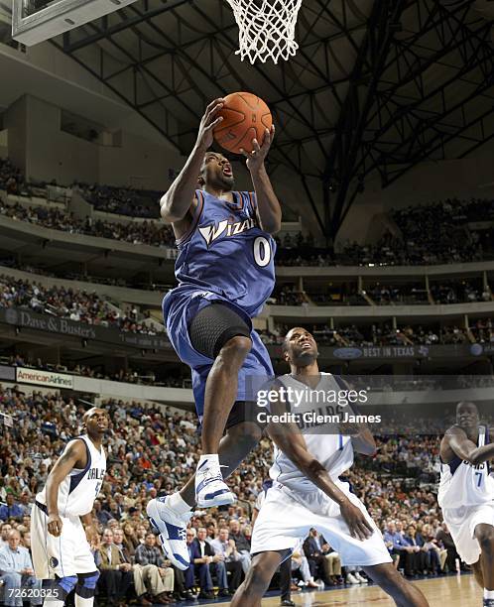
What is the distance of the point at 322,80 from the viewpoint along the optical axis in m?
35.1

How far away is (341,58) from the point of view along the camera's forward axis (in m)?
34.1

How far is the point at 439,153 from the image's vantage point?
43469 millimetres

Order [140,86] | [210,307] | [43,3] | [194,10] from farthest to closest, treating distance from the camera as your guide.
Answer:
[140,86] > [194,10] > [43,3] > [210,307]

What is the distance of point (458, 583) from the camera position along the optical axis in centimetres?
1241

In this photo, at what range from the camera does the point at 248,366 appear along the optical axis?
14.6ft

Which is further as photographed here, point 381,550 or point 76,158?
point 76,158

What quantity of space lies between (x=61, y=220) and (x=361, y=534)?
1222 inches

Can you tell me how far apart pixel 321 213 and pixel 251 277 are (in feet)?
128

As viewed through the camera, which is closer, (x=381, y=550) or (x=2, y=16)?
(x=381, y=550)

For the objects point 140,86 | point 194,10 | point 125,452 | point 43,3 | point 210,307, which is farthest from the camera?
point 140,86

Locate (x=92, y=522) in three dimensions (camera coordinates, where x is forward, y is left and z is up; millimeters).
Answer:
(7824, 1451, -2058)

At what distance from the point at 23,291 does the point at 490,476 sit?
2472cm

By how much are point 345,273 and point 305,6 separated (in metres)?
13.1

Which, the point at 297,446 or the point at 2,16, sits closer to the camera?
the point at 297,446

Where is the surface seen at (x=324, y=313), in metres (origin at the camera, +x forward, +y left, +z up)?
(38.47, -3.60, -0.48)

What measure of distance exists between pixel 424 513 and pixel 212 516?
4.68 meters

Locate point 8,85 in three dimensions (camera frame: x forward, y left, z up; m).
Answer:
(35.72, 10.25, 9.35)

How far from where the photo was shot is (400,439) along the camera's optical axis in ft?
17.8

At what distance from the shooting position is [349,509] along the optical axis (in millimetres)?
4641

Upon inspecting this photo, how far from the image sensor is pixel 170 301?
4473 mm

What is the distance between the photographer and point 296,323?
129 feet

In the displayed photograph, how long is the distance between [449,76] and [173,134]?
13.2 m
